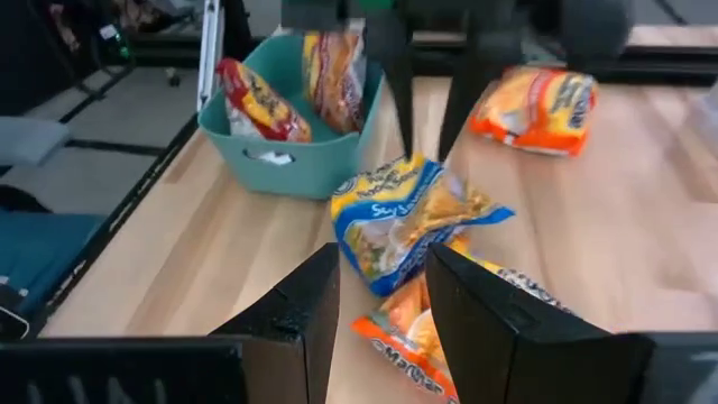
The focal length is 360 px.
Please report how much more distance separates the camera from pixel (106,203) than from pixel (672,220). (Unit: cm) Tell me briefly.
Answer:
Looks like 128.6 cm.
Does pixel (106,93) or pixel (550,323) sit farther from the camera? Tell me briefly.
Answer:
Pixel (106,93), by depth.
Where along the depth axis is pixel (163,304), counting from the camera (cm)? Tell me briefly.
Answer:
That's 28.5 cm.
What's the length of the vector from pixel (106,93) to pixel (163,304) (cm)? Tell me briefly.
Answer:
It comes to 265.3 cm.
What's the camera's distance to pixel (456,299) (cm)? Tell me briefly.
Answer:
It's 8.3 cm away.
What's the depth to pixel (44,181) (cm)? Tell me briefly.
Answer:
It's about 173.5 cm away.
